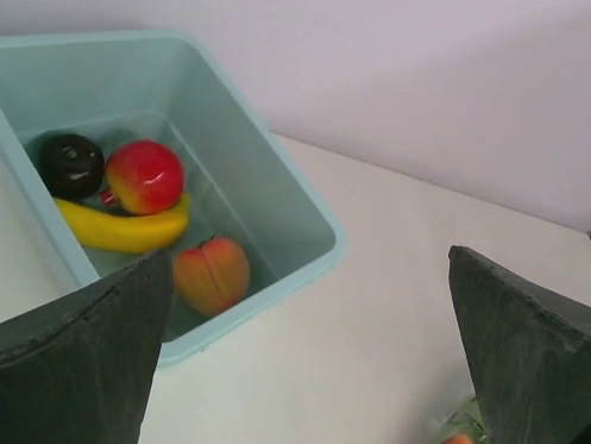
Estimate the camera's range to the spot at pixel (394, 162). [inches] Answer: Roughly 29.2 inches from the viewpoint.
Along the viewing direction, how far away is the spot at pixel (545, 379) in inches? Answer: About 3.4 inches from the camera.
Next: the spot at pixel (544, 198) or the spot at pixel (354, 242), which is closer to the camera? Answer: The spot at pixel (354, 242) is closer to the camera.
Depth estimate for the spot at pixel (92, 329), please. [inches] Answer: About 3.9 inches from the camera.
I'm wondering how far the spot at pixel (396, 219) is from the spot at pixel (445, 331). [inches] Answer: About 6.8 inches, straight-line.
